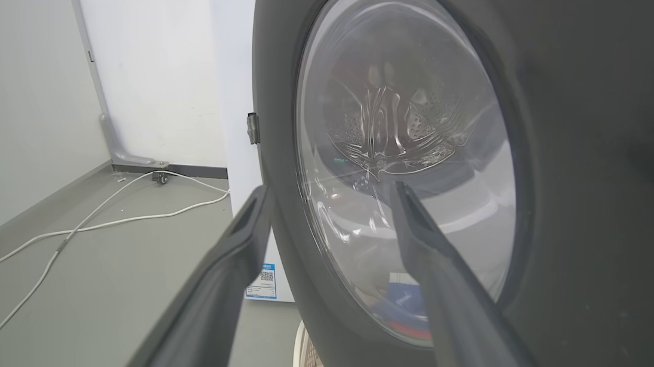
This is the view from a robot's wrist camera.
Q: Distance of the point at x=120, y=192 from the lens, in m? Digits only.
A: 1.128
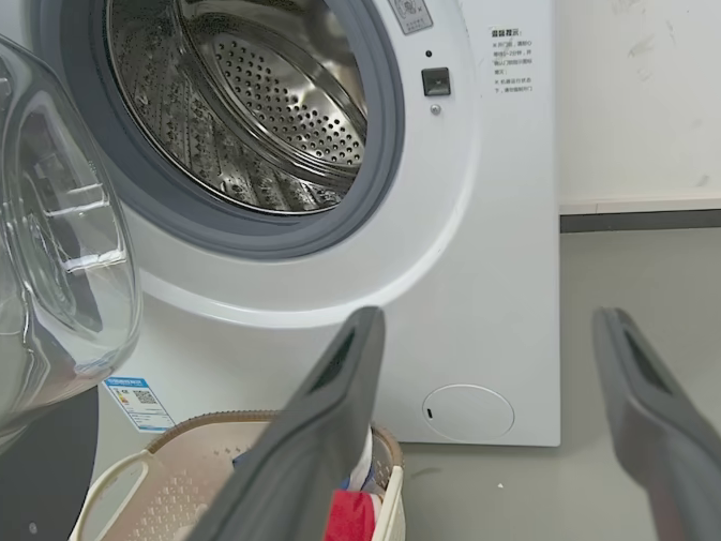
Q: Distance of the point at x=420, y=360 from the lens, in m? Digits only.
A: 0.606
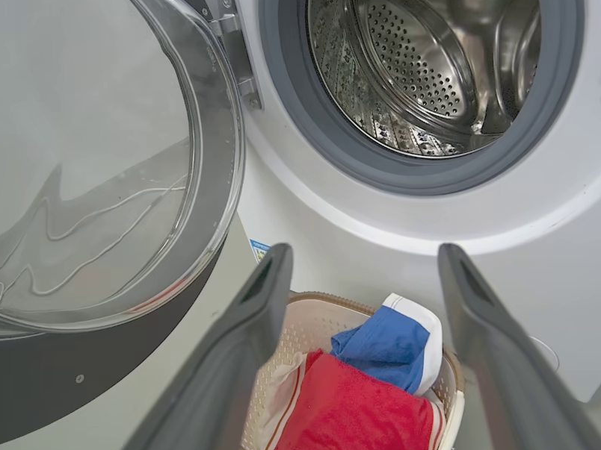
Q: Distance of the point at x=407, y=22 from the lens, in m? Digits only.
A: 0.694
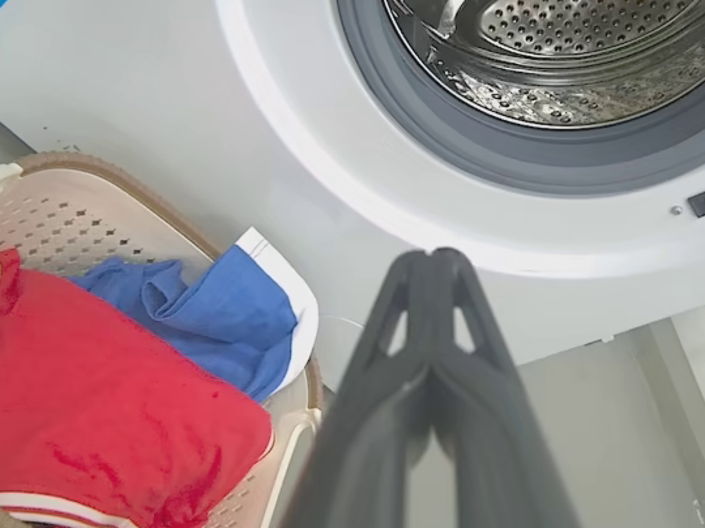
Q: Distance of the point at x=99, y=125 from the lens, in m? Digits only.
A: 0.560
